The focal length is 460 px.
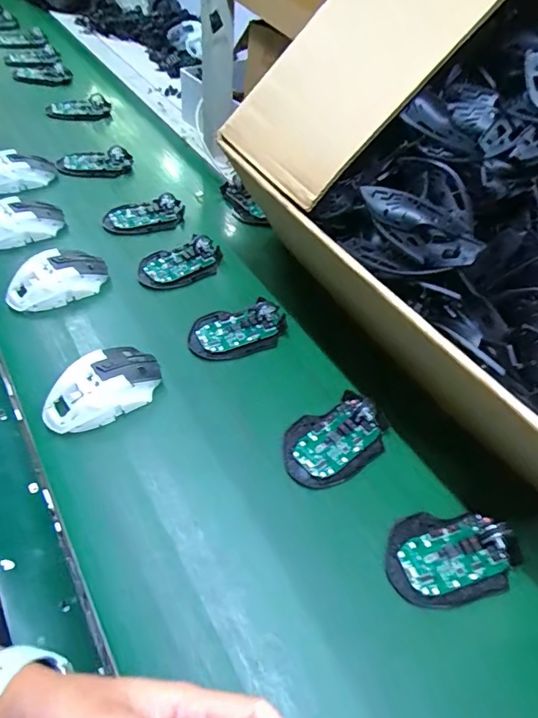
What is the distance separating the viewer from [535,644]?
0.366 m

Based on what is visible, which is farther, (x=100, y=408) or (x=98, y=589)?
(x=100, y=408)

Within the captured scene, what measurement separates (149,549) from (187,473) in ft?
0.236

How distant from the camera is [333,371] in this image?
50.8cm

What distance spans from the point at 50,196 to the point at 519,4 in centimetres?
61.8

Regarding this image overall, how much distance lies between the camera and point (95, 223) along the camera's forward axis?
657 millimetres

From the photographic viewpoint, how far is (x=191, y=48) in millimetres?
1123

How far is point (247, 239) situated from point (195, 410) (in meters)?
0.363

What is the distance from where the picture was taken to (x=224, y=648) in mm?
340

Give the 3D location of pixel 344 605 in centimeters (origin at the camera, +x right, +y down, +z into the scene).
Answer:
(6.1, 20.0, 37.7)

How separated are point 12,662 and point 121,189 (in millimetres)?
653

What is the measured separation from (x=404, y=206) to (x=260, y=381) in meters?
0.223

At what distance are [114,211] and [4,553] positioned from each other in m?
0.476

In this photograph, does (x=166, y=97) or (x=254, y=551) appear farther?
(x=166, y=97)

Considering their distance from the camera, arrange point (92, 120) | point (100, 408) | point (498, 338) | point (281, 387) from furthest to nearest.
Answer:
1. point (92, 120)
2. point (281, 387)
3. point (100, 408)
4. point (498, 338)

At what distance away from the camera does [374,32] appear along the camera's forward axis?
55.3 centimetres

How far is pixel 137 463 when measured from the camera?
0.418 m

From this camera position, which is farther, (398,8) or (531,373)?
(398,8)

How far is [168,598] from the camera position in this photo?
354 millimetres

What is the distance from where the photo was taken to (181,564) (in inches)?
14.57

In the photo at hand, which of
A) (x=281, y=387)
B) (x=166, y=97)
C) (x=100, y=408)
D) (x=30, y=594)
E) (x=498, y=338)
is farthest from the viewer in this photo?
(x=166, y=97)

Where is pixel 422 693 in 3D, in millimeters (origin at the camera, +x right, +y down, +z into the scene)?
(114, 249, 345)

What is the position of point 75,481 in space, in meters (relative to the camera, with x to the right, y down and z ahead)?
(-0.170, 0.108, 0.409)
